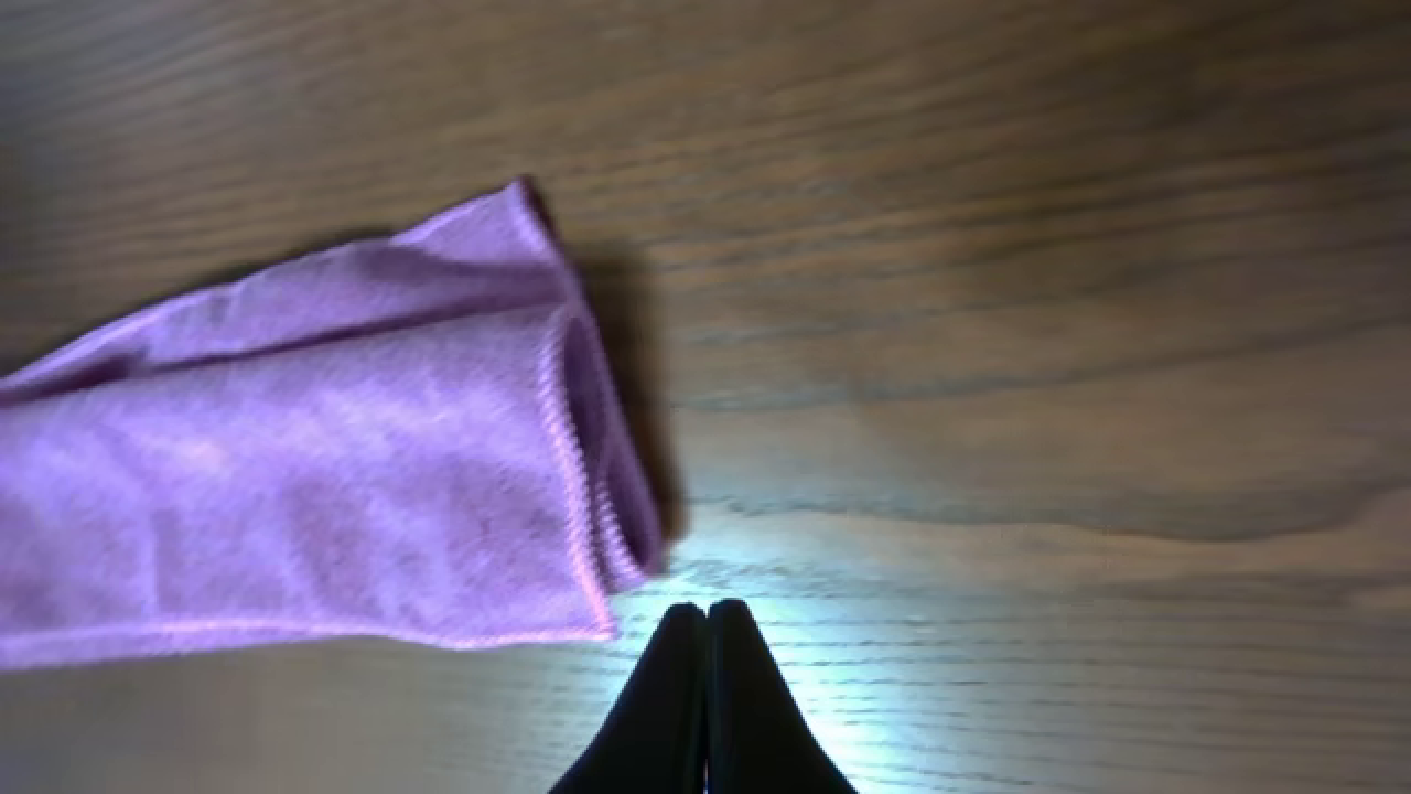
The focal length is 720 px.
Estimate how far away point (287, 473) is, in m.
0.21
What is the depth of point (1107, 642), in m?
0.15
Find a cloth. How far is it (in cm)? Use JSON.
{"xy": [289, 462], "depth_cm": 20.5}
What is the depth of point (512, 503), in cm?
17.2
